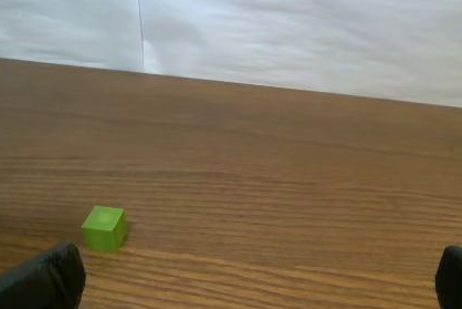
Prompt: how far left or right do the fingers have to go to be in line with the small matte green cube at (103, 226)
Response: left: 138 mm

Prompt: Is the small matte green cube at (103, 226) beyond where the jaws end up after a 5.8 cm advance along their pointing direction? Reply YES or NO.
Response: YES

